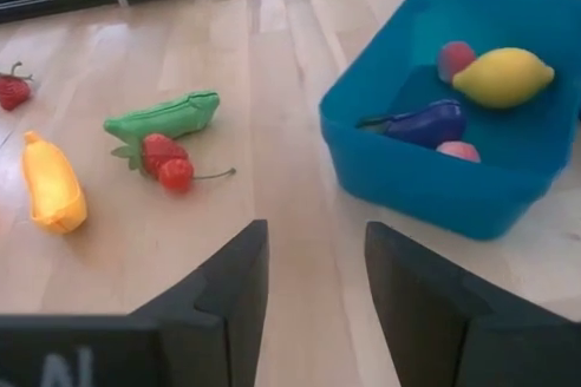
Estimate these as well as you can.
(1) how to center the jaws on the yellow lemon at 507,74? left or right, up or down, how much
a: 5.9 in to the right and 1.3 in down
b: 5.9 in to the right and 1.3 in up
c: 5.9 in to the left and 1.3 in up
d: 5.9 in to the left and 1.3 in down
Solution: b: 5.9 in to the right and 1.3 in up
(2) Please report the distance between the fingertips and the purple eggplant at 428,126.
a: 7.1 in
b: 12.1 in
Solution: a: 7.1 in
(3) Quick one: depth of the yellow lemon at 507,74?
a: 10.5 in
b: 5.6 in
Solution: a: 10.5 in
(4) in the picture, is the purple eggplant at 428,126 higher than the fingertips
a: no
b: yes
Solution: b: yes
